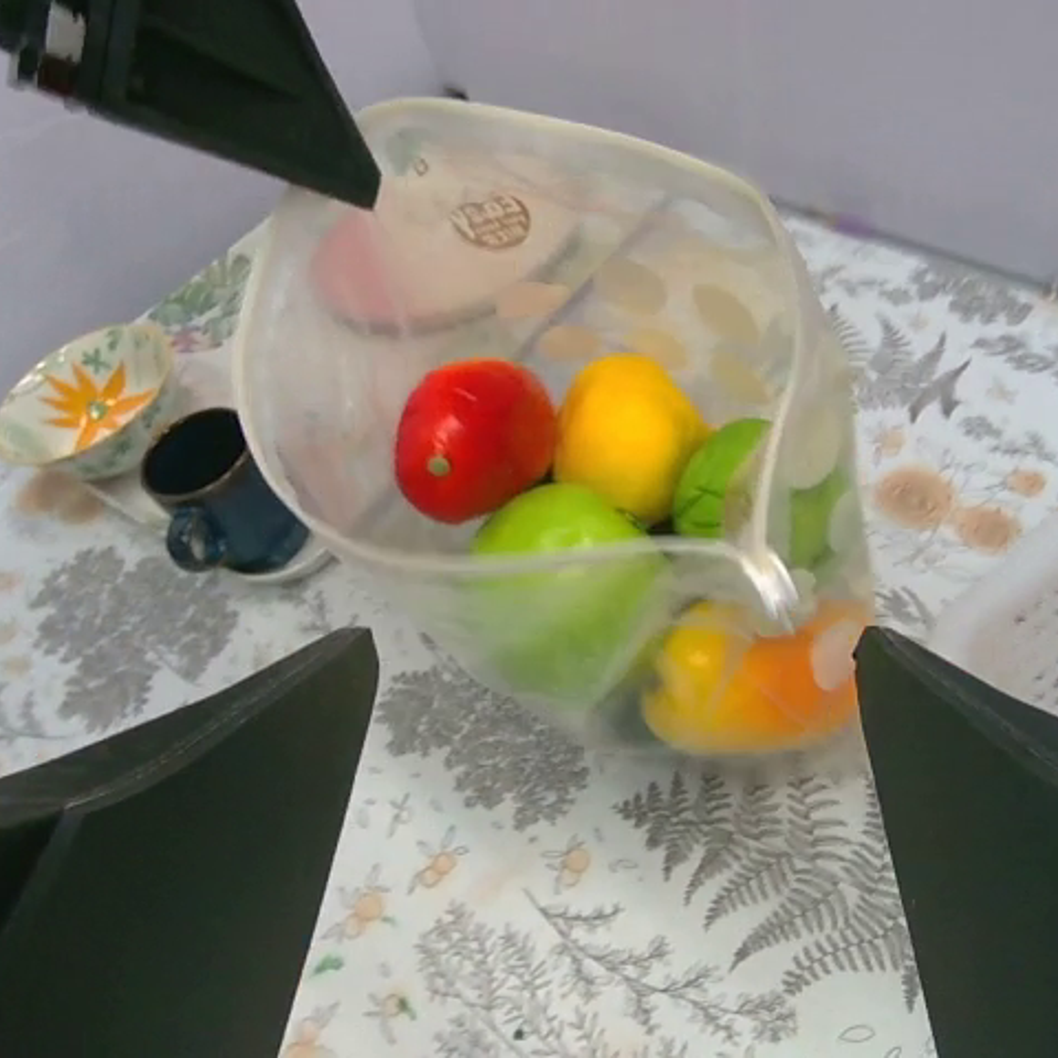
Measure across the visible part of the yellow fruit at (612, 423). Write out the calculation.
Physical span ≈ 5.5 cm
Edges: (564, 399), (686, 460)
Span in the image = √((686 − 564)² + (460 − 399)²) = 136 px
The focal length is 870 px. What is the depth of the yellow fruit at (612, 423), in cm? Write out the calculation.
Distance = focal length × physical span / span in the image = 870 × 5.5 / 136 = 35.2 cm
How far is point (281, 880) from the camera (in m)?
0.11
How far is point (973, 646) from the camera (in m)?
0.29
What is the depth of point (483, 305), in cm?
33.0
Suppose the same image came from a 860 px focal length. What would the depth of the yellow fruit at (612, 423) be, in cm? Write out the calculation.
Distance = focal length × physical span / span in the image = 860 × 5.5 / 136 = 34.8 cm
